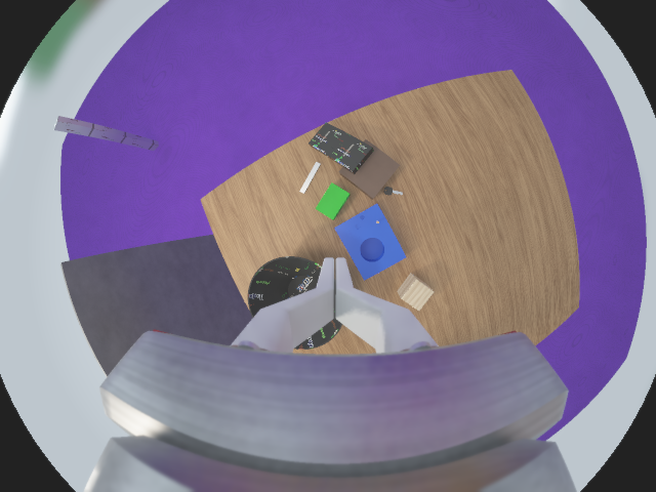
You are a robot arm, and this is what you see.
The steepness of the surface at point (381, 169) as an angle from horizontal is 0°.
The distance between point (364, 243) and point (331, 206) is 0.108 m.
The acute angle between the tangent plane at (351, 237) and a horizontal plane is 0°.
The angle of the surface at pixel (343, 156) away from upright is 71°.
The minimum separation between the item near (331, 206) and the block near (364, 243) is 0.015 m.
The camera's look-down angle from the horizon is 79°.
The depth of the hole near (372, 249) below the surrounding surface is 0.027 m.
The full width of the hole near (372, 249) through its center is 0.051 m.
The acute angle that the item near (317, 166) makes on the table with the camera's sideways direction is 61°.
